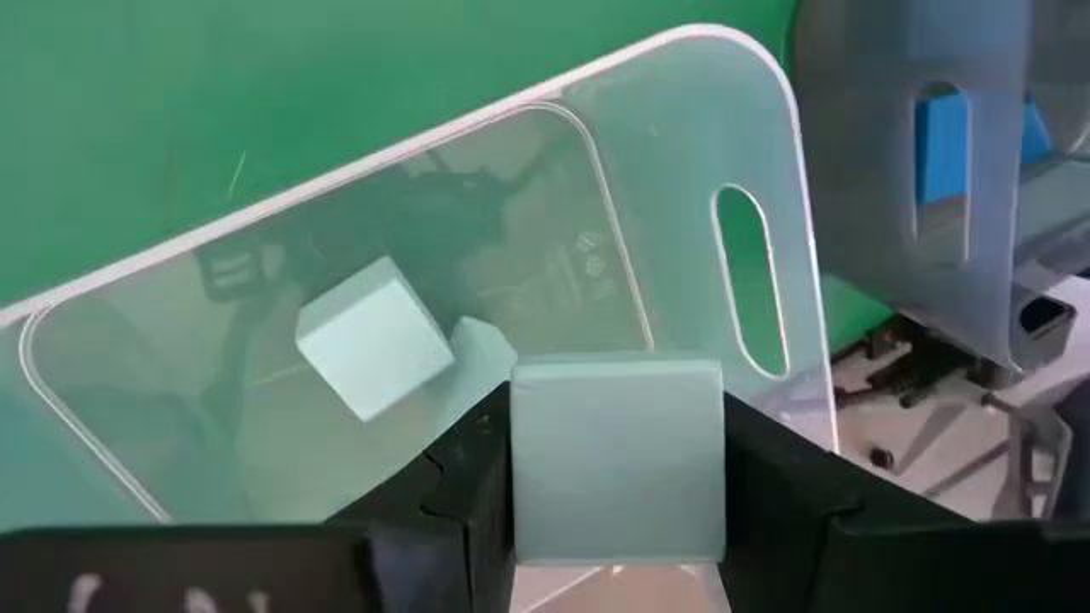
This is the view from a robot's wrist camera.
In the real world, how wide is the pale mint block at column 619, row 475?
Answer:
3.0 centimeters wide.
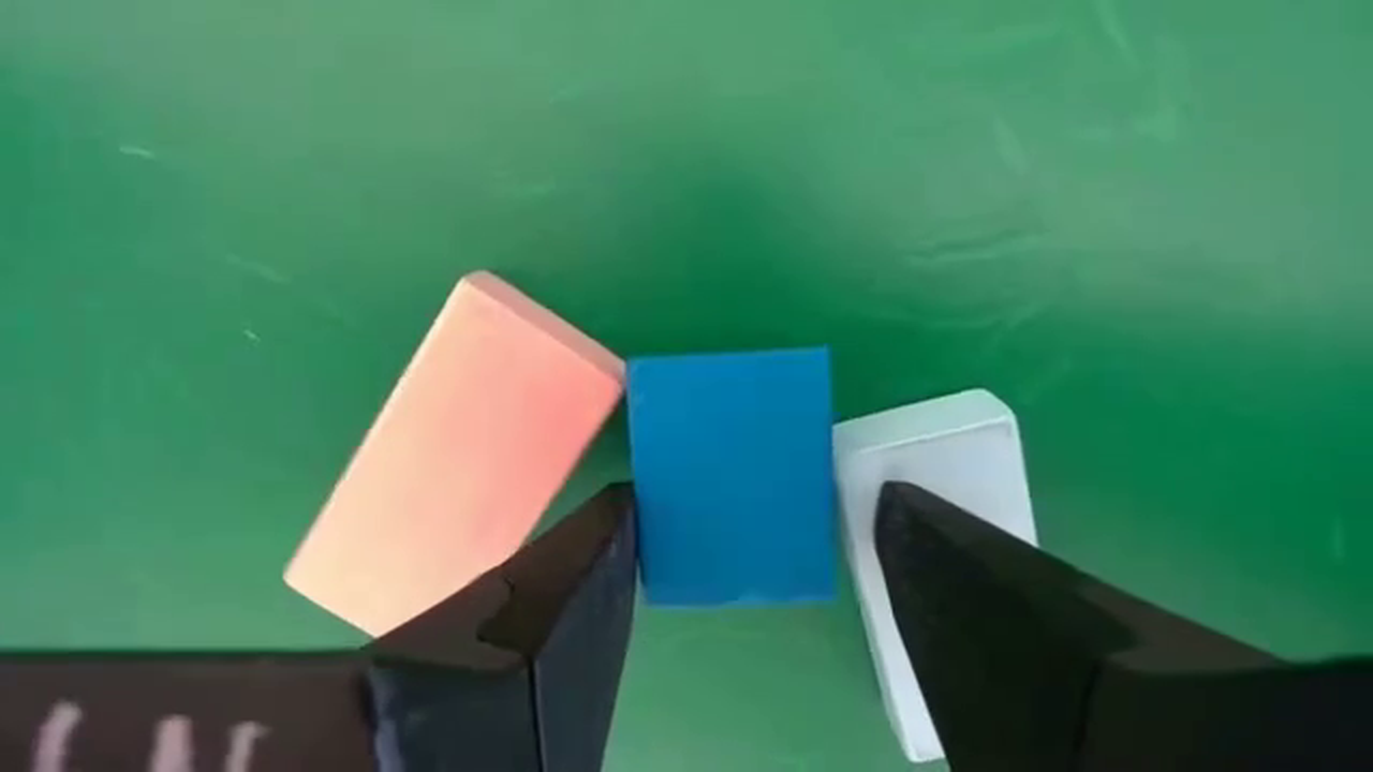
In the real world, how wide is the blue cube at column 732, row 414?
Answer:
2.7 centimeters wide.
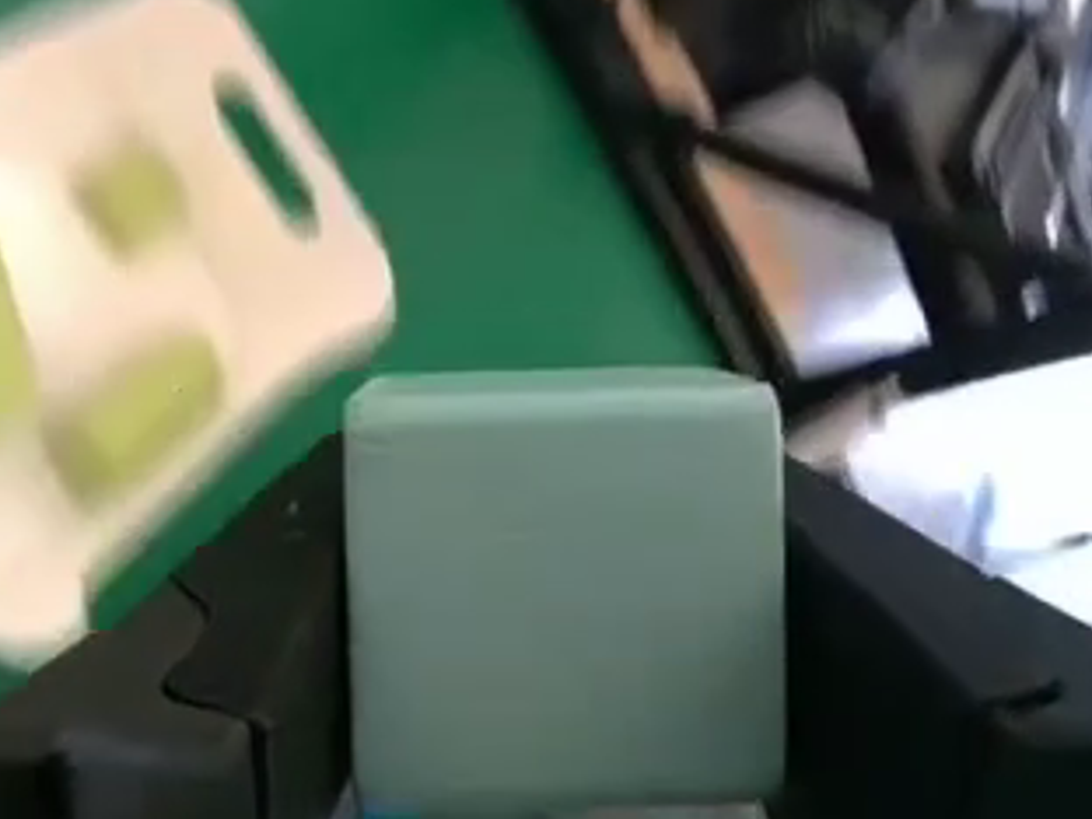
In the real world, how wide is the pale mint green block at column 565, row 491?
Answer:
3.0 centimeters wide.
